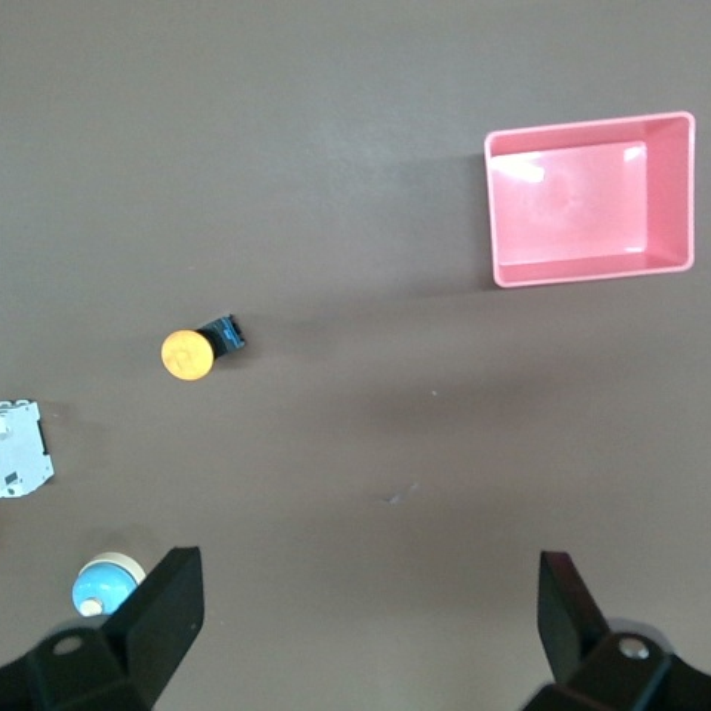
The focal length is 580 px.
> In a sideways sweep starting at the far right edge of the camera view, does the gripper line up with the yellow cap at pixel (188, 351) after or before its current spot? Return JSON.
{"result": "after"}
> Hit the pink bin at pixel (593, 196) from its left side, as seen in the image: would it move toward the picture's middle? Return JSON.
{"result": "no"}
